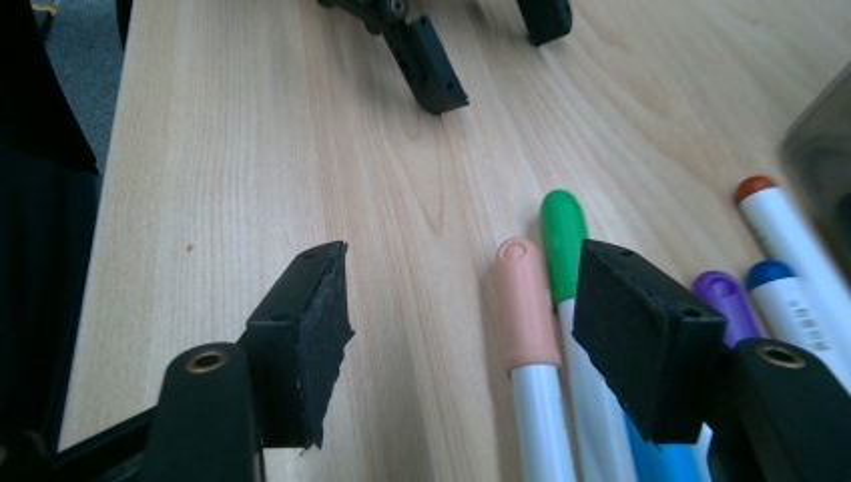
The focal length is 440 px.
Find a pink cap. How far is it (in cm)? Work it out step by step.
Pixel: (520, 278)
Edge pixels: (516, 237), (534, 363)
Size in the image = √((534 - 516)² + (363 - 237)²) = 127 px
True size ≈ 4.6 cm
Depth = focal length × true size / size in the image = 440 × 4.6 / 127 = 15.9 cm
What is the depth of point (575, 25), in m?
0.25
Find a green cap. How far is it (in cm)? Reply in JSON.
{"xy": [562, 219], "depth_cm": 16.3}
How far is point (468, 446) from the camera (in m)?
0.13
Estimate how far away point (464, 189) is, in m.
0.18
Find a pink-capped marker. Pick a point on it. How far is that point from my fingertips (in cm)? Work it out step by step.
Where the fingertips would meet: at (459, 266), depth ≈ 11.2 cm
Pink-capped marker: at (532, 358), depth ≈ 13.7 cm
Ahead = object depth - fingertip depth = 13.7 - 11.2 = 2.5 cm
Right of the fingertips ≈ 2.5 cm
Down from the fingertips ≈ 3.0 cm
Distance = √(ahead² + right² + down²) = √(2.5² + 2.5² + 3.0²) = 4.6 cm
